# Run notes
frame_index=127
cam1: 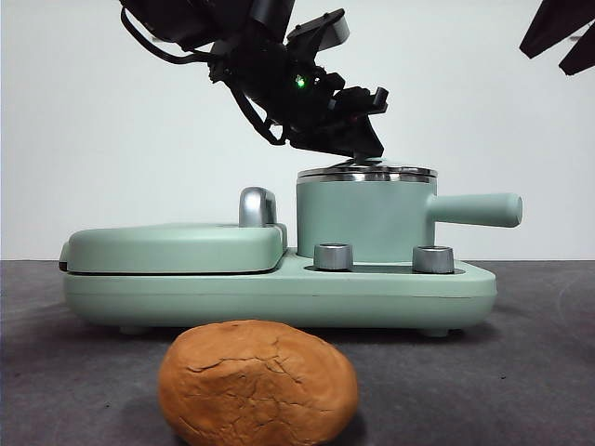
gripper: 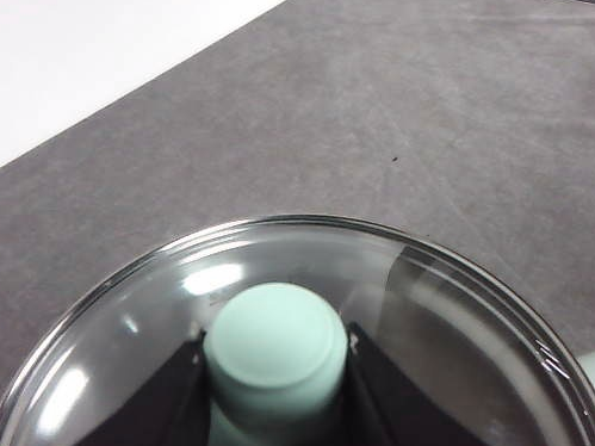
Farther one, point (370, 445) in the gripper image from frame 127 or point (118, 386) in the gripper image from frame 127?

Point (118, 386) in the gripper image from frame 127.

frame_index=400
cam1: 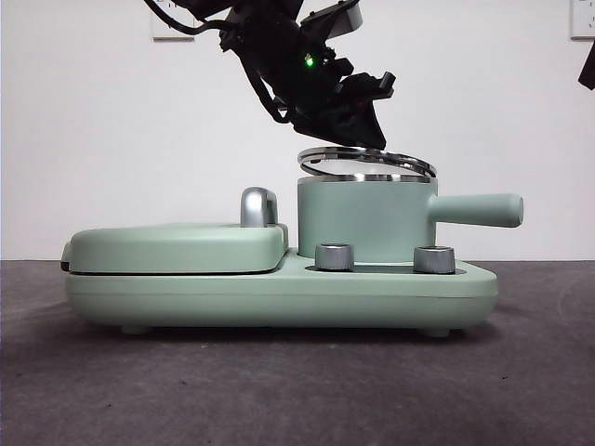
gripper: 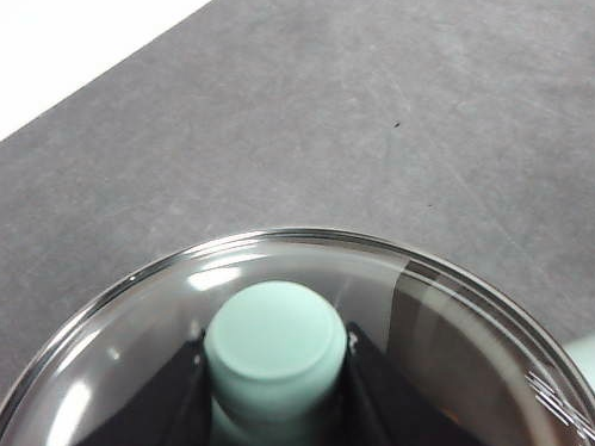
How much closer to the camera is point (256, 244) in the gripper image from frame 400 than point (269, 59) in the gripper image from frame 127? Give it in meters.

0.401 m.

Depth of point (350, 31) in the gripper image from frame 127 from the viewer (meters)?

0.621 m.

